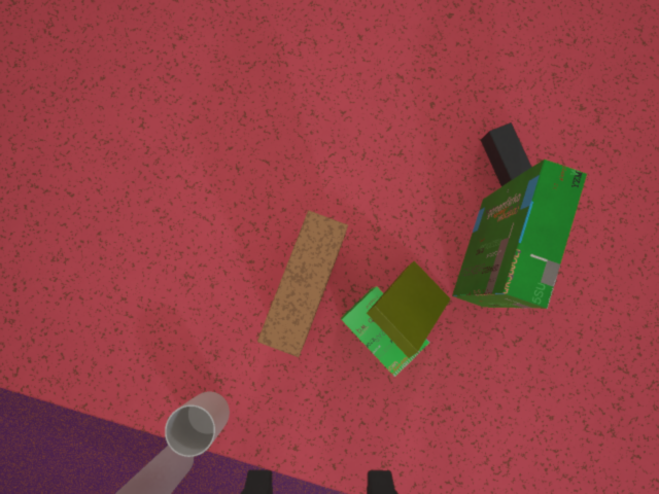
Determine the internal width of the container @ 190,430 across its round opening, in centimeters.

4.2 cm.

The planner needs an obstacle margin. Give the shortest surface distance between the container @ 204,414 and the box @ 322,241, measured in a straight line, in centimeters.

8.4 cm.

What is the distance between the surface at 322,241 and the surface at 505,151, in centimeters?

24.4 cm.

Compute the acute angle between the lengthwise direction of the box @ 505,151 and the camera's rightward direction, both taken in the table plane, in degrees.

68 deg.

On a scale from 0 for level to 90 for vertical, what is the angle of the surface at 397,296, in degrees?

48 deg.

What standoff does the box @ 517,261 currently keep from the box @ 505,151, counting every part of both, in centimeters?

1.8 cm.

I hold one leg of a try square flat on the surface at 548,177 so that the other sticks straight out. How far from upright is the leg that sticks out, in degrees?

0 deg.

